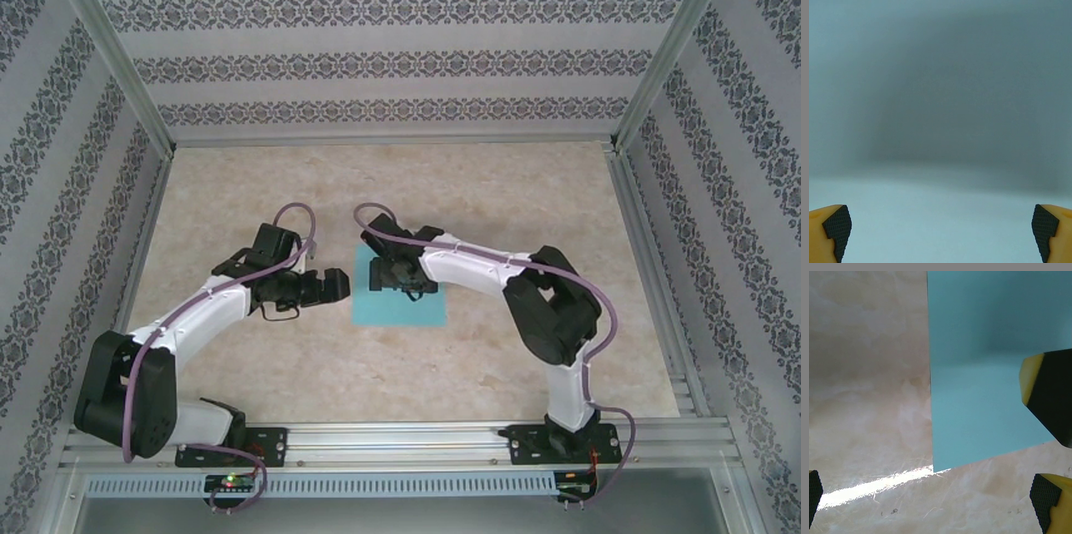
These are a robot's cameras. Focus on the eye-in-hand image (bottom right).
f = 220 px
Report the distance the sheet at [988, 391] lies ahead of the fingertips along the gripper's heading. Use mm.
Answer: 118 mm
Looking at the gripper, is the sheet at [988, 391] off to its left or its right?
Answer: right
